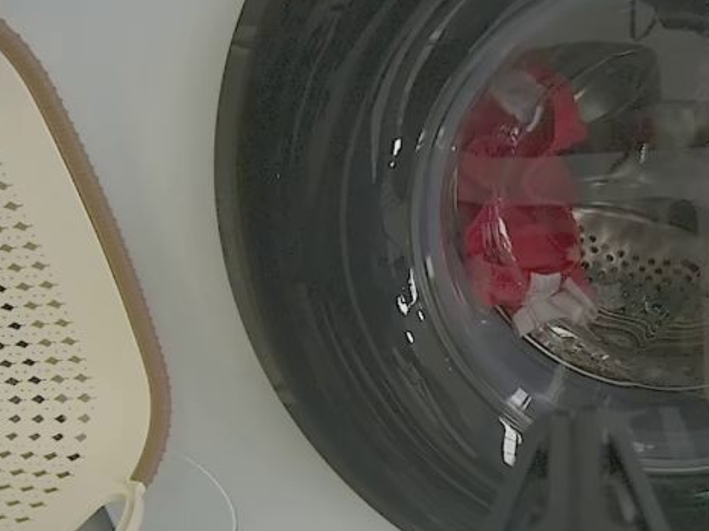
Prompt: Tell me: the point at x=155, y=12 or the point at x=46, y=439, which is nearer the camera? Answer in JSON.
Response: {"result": "point at x=155, y=12"}

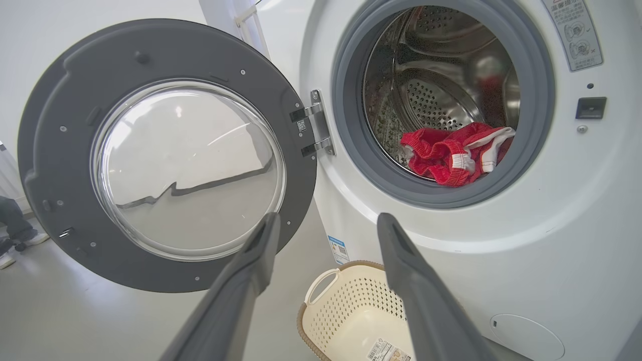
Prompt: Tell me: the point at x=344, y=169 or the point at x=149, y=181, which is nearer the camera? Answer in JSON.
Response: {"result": "point at x=149, y=181"}

